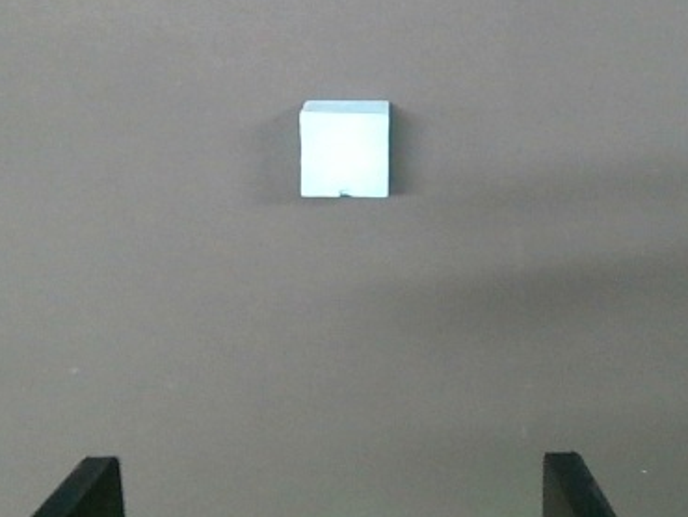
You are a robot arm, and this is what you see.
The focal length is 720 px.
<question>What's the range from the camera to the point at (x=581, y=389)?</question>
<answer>Relative to the camera, the point at (x=581, y=389) sits at a depth of 60.9 cm.</answer>
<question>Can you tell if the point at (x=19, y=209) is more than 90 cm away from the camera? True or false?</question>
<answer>false</answer>
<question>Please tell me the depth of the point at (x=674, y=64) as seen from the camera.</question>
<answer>Looking through the camera, the point at (x=674, y=64) is about 51.6 cm away.</answer>
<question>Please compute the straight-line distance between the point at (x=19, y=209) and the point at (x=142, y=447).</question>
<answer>The segment joining the point at (x=19, y=209) and the point at (x=142, y=447) has a length of 22.9 cm.</answer>
